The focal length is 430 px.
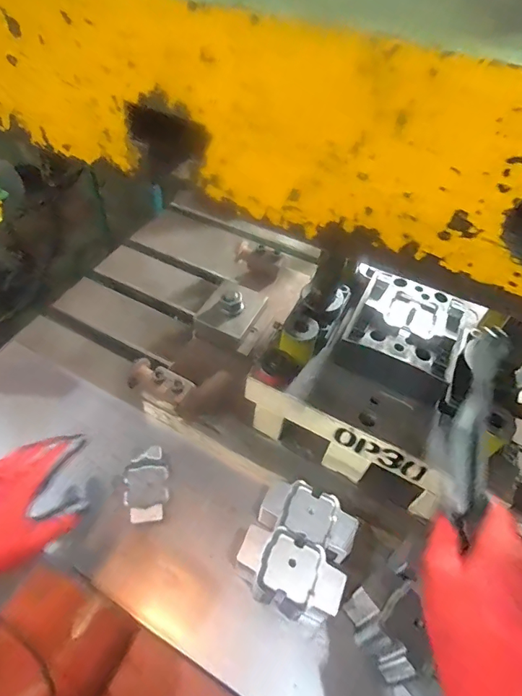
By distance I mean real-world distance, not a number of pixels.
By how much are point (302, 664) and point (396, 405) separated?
0.279 meters

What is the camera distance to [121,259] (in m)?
0.794

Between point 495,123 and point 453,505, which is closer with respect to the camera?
point 495,123

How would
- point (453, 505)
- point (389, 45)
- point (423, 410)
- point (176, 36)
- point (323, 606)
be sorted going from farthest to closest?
point (423, 410) → point (323, 606) → point (453, 505) → point (176, 36) → point (389, 45)

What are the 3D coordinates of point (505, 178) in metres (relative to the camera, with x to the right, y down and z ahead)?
(0.075, -0.053, 0.135)

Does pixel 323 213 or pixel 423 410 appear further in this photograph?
pixel 423 410

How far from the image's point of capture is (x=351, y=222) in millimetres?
168

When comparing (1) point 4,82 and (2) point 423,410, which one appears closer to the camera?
(1) point 4,82

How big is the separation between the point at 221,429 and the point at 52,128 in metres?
0.443

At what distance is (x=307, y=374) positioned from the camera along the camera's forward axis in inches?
20.33

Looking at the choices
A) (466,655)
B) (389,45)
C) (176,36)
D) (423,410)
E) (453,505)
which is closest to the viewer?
(389,45)

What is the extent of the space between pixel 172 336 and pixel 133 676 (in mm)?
416

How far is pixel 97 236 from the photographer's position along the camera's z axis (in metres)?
2.048

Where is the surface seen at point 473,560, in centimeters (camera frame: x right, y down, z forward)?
(14.1, 14.0, 31.4)

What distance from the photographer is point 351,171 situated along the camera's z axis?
15.3 cm

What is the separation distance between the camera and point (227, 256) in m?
0.864

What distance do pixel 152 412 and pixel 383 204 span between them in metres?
0.514

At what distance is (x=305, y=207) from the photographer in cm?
17.3

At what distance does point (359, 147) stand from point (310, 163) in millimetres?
19

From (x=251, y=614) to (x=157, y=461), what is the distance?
0.199 metres

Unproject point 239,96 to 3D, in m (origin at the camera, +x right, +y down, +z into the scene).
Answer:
(-0.008, -0.092, 0.150)

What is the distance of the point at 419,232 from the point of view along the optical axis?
16.0cm

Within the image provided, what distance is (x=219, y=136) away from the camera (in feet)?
0.546
